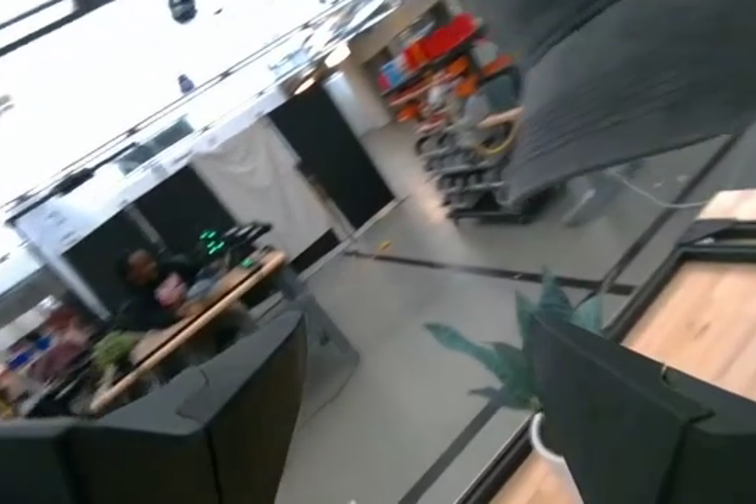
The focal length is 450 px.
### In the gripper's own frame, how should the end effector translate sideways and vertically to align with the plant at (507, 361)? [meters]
0.114 meters to the right, 0.192 meters down.

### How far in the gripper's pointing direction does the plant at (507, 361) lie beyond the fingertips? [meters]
0.284 meters.

